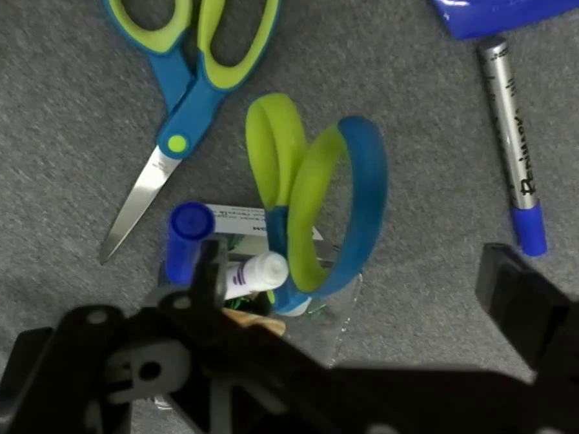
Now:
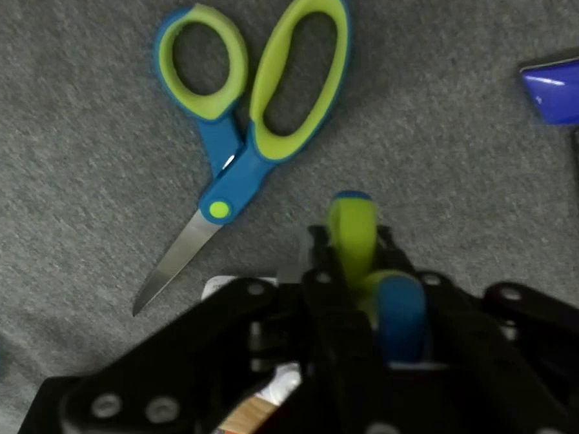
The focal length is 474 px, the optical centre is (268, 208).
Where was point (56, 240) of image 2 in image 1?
[16, 194]
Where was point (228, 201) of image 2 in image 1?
[185, 135]
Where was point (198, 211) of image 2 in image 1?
[156, 149]
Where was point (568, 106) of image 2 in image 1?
[471, 22]
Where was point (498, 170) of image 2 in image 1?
[420, 87]
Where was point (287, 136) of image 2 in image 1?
[233, 66]
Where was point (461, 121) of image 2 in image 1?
[384, 43]
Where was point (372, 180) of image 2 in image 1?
[313, 105]
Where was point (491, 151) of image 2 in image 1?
[413, 70]
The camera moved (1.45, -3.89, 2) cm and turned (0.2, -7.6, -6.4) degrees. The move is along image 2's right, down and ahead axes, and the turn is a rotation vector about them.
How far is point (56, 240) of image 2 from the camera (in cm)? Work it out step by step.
In image 1: (16, 194)
Lens distortion: small
Corrected for the turn = (16, 194) rotated by (-0.2, 7.6, 6.4) degrees = (94, 173)
Parallax in y = 173 - 240 = -67 px
Pixels from centre = 173 - 208 = -35 px
Depth = (focal length · move down - pixels from centre · move ahead) / parallax = (474 · (-3.89) - (-35) · 2) / (-67) = (-1843.86 - (-70)) / (-67) = -1773.86 / (-67) = 26.5 cm
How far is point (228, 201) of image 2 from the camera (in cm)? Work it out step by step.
In image 1: (185, 135)
Lens distortion: small
Corrected for the turn = (185, 135) rotated by (-0.2, 7.6, 6.4) degrees = (257, 132)
Parallax in y = 132 - 201 = -69 px
Pixels from centre = 132 - 208 = -76 px
Depth = (focal length · move down - pixels from centre · move ahead) / parallax = (474 · (-3.89) - (-76) · 2) / (-69) = (-1843.86 - (-152)) / (-69) = -1691.86 / (-69) = 24.5 cm
